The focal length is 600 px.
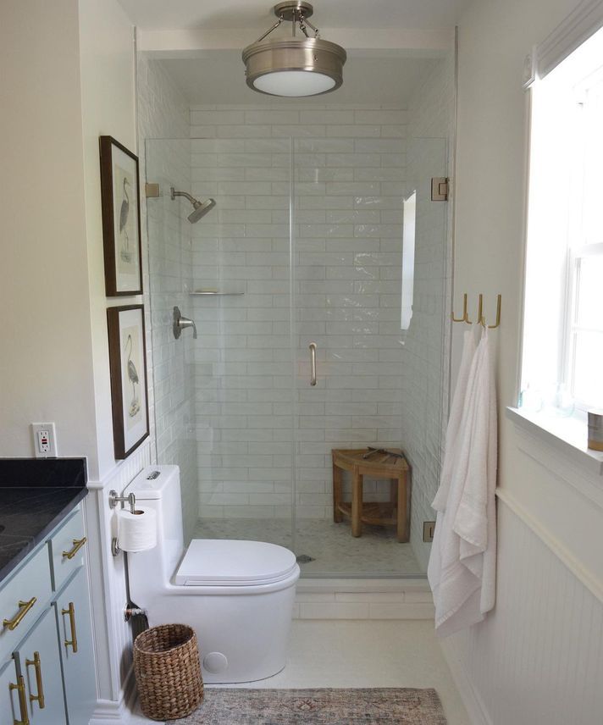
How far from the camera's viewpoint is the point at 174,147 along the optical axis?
277cm

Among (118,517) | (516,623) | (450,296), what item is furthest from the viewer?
(450,296)

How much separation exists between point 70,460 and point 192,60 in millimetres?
2013

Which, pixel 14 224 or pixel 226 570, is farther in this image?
pixel 226 570

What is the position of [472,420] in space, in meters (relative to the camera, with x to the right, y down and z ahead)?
(0.58, 0.20, 2.04)

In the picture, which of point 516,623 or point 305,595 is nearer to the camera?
point 516,623

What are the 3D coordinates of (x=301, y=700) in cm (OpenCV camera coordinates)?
(0, 129, 229)

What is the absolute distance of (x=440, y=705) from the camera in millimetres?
2246

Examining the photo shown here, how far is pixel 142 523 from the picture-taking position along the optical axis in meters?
2.15

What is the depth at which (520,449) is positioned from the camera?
1797mm

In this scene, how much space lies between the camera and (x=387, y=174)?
2.81 metres

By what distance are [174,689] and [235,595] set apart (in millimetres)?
377

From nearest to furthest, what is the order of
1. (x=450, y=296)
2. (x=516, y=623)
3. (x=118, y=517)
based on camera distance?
(x=516, y=623) → (x=118, y=517) → (x=450, y=296)

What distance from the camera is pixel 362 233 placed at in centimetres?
288

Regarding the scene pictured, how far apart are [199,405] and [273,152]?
4.19 ft

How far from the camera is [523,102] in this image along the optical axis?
1.75 metres

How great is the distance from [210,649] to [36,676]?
92 cm

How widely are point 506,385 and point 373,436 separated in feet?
3.94

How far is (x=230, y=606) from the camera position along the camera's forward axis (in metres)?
2.33

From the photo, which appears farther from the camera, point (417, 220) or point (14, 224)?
point (417, 220)

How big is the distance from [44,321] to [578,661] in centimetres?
181

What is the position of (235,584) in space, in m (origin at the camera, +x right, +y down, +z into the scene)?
(-0.26, 0.86, 2.33)

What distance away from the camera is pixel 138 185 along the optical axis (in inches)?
102
